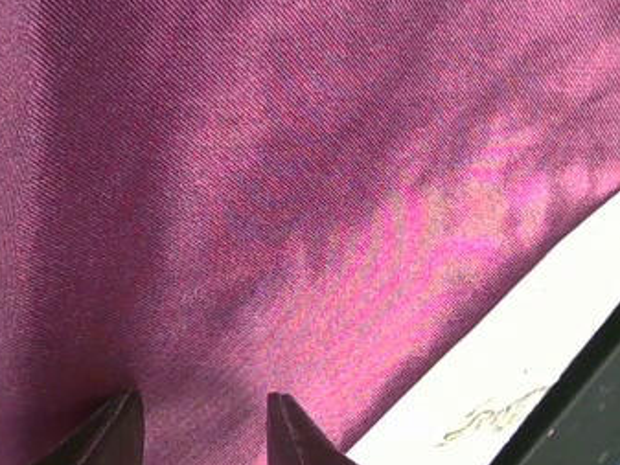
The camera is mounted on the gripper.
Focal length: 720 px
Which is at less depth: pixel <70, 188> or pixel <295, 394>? pixel <70, 188>
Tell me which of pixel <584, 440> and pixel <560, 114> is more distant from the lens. pixel <584, 440>
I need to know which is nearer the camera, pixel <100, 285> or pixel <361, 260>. pixel <100, 285>
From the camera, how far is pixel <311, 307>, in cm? 15.2cm
